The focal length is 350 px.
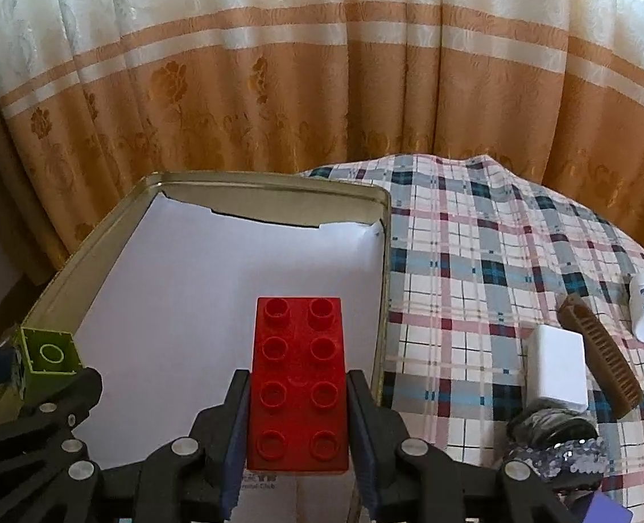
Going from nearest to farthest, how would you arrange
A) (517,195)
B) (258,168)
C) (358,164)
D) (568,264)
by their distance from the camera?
(568,264)
(517,195)
(358,164)
(258,168)

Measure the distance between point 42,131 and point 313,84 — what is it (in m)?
0.654

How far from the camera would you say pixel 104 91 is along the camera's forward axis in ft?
1.728

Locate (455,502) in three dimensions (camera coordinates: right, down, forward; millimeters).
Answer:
(29, 48, 55)

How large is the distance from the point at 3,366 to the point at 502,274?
1.083 feet

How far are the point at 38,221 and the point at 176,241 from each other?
928 millimetres

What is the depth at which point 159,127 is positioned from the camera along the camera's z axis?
0.554 meters

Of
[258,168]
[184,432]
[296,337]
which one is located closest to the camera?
[296,337]

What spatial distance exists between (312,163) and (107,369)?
506 millimetres

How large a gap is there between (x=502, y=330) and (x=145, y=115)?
0.625 metres

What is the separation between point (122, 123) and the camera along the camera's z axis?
0.587 m

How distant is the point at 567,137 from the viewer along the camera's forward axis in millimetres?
434

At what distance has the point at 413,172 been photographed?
33.5 centimetres

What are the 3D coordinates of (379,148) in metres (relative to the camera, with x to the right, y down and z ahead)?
(0.093, -0.183, 0.538)

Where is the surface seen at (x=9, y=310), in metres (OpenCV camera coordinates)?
(-1.201, 0.162, 0.940)

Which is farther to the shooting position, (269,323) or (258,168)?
(258,168)

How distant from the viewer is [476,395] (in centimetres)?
18.0

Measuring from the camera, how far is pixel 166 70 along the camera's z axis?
503mm

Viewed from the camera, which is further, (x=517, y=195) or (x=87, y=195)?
(x=87, y=195)

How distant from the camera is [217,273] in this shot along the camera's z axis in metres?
0.233

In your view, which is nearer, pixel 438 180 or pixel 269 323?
pixel 269 323

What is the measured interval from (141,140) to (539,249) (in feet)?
2.341

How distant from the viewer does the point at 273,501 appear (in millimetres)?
111
